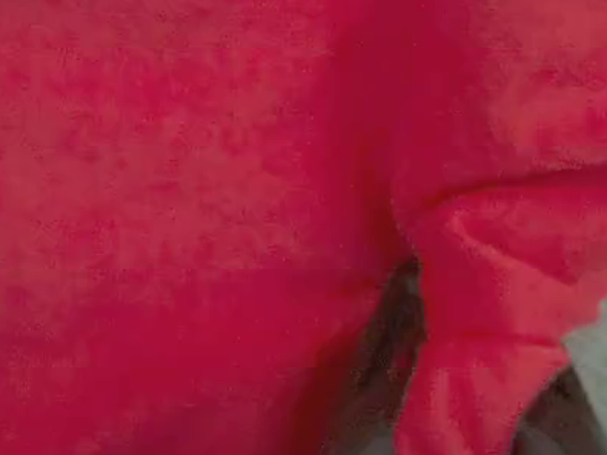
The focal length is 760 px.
> farther from camera: the surface at (560, 389) than the surface at (369, 68)?
nope
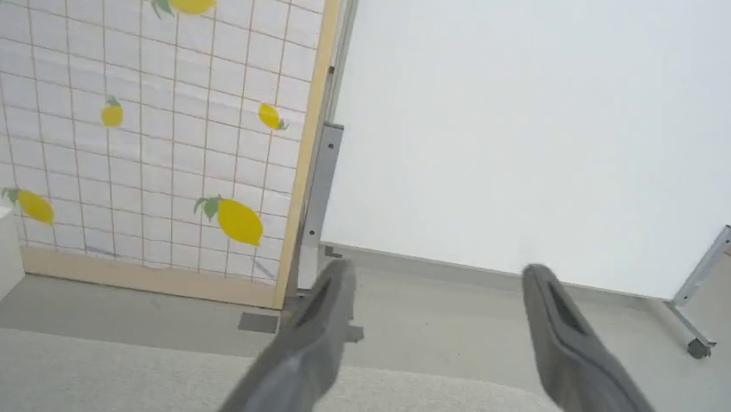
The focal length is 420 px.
> farther from camera: the whiteboard located at (558, 95) than the surface at (488, 260)?
nope
